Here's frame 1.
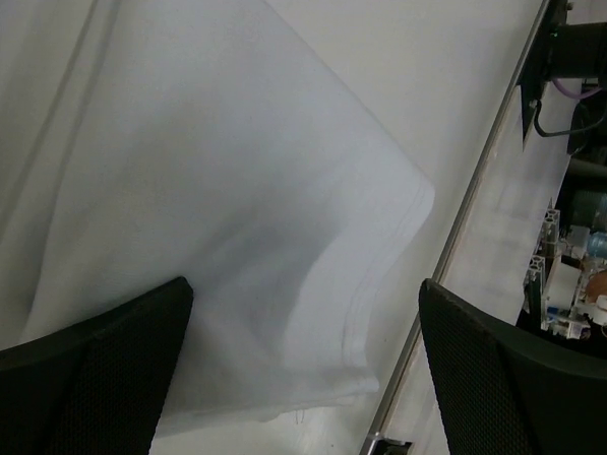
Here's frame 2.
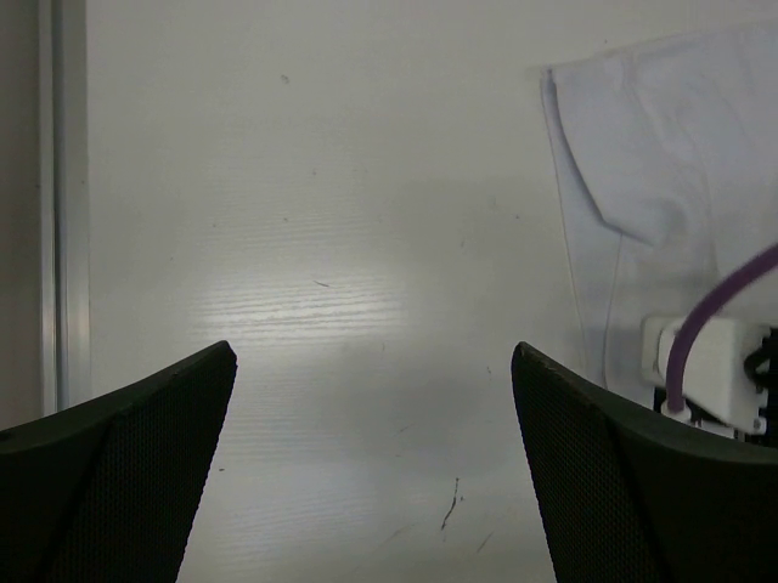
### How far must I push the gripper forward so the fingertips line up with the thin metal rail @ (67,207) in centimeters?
Around 19.8 cm.

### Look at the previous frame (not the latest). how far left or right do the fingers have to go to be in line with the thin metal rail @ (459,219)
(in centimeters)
Right: 14.8 cm.

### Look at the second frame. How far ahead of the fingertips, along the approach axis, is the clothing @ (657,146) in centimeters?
Around 27.2 cm.

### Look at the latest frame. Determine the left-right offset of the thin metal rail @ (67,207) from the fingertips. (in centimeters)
Left: 24.2 cm.

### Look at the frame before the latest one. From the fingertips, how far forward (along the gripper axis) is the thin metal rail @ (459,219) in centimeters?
Around 19.2 cm.

